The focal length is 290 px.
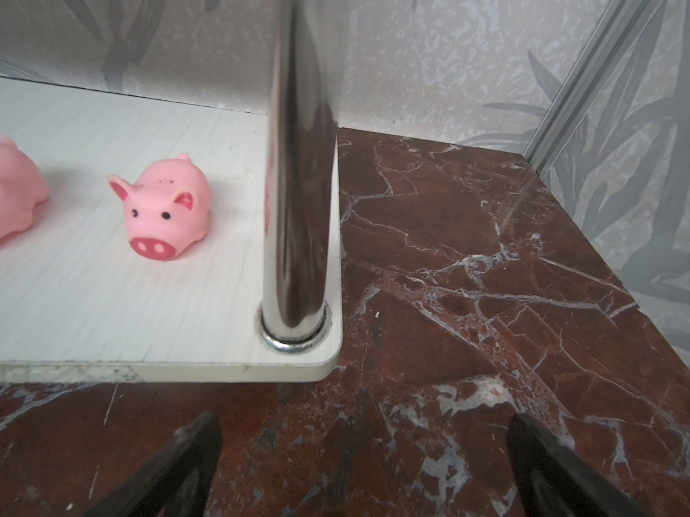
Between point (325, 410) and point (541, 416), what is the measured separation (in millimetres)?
135

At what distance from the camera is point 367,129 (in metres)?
0.435

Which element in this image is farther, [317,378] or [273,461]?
[273,461]

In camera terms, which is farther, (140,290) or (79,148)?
(79,148)

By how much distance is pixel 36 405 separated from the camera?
152mm

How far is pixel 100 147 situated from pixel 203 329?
0.475 ft

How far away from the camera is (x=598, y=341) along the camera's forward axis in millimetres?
218

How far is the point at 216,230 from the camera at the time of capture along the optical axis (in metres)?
0.152

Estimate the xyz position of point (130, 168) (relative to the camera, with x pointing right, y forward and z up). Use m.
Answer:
(-0.123, 0.175, 0.048)

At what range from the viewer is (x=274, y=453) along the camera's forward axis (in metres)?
0.149

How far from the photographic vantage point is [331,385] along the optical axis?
17.4 centimetres

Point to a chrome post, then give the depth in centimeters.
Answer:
(298,179), 6.4 centimeters

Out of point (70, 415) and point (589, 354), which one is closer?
point (70, 415)

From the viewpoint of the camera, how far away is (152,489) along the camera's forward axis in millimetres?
67

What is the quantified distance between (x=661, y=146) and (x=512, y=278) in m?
0.230

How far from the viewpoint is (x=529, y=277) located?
25.5 centimetres

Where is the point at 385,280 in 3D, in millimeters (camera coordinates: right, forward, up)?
(33, 232, -17)

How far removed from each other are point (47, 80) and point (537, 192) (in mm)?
638
